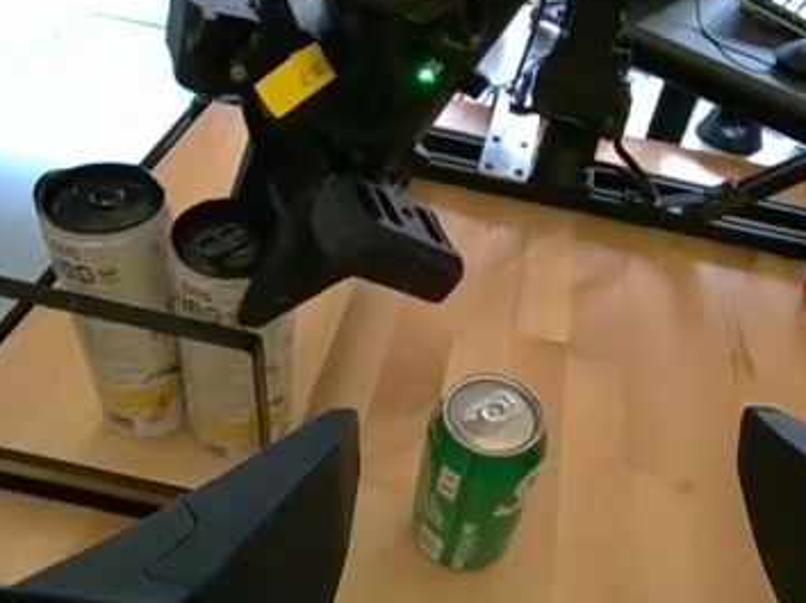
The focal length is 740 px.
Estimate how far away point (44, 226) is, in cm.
32.8
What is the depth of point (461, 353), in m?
0.582
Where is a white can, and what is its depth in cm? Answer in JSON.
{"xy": [99, 201], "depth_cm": 33.8}
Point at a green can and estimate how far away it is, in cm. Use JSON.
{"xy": [483, 451], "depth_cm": 36.8}
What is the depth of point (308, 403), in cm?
47.8
